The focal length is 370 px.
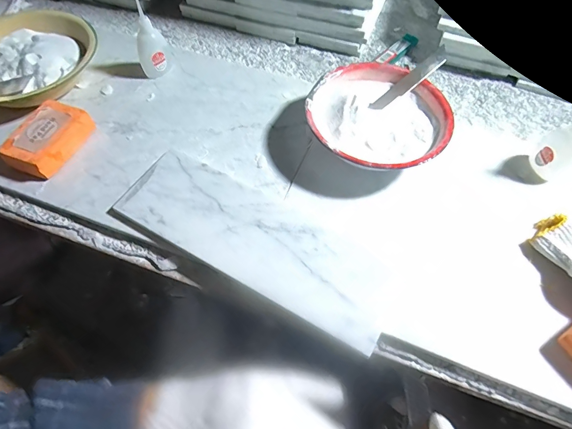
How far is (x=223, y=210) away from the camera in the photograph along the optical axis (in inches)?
16.02

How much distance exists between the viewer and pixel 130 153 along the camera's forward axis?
0.46m

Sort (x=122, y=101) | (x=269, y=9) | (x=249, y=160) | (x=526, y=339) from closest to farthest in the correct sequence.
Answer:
(x=526, y=339)
(x=249, y=160)
(x=122, y=101)
(x=269, y=9)

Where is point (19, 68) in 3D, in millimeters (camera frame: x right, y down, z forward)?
(-353, -194, 495)

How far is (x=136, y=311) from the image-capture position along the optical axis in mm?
1164

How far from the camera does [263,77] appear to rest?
1.771 ft

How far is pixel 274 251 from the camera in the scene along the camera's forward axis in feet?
1.25

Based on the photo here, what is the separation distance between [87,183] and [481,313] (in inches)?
17.62

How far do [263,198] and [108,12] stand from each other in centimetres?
47.5

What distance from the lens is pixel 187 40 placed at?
59.6 centimetres

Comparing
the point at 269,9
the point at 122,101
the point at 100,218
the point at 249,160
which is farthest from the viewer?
the point at 269,9

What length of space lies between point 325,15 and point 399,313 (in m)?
0.44

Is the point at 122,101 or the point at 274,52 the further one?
the point at 274,52

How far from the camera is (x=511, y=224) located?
415 mm

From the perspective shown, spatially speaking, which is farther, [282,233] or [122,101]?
[122,101]

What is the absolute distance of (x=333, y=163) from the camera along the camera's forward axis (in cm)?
44.7

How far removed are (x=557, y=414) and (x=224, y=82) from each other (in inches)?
20.75

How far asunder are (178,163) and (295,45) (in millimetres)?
296

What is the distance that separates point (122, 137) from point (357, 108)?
0.960 feet

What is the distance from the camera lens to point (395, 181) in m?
0.44

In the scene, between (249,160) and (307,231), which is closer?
(307,231)

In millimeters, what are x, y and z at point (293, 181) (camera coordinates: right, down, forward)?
(9, -38, 439)

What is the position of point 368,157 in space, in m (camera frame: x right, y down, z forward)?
(0.092, -0.064, 0.419)
